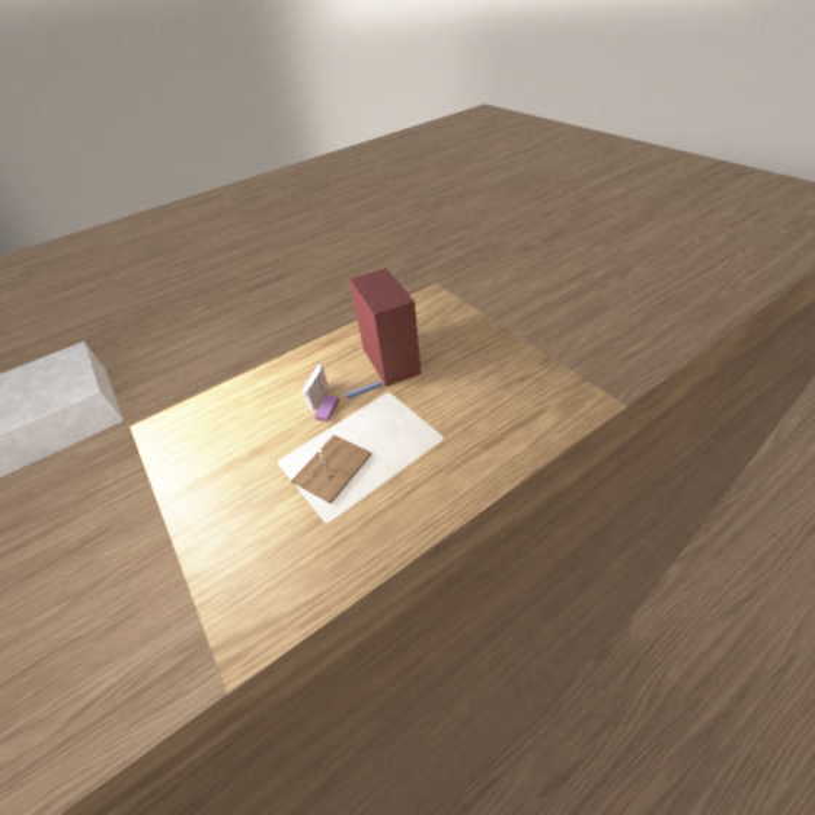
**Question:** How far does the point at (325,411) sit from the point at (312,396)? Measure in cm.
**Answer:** 4.9 cm

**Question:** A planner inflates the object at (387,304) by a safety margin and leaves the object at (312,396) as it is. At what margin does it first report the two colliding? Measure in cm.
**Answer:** 13.0 cm

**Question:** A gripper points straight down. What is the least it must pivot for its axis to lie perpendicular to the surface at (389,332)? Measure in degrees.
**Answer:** 90°

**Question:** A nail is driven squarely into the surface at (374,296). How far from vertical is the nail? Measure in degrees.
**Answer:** 0°

